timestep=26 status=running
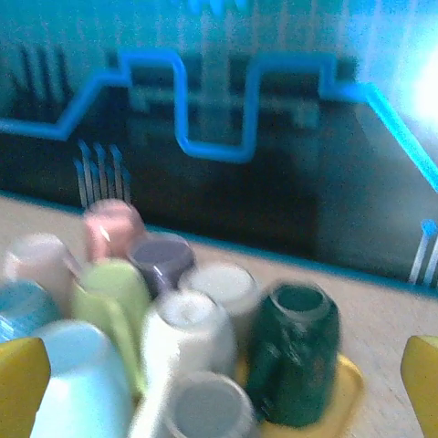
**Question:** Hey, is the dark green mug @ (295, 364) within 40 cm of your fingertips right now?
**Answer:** yep

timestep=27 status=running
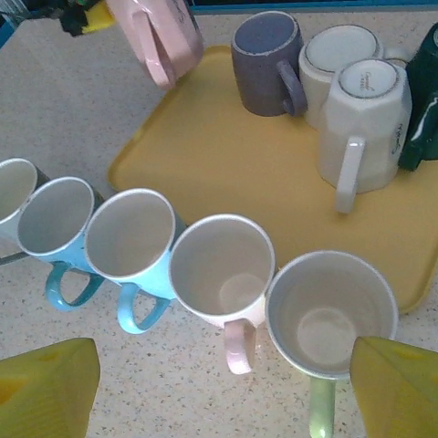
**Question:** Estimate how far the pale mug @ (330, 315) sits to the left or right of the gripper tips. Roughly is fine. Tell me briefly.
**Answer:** Looks like 10 cm to the right.

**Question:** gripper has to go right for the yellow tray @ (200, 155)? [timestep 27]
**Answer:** nope

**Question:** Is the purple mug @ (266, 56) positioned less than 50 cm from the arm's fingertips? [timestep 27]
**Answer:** yep

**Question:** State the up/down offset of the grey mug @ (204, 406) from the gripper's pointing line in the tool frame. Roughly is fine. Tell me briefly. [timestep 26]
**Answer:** Moving 13 cm down aligns it.

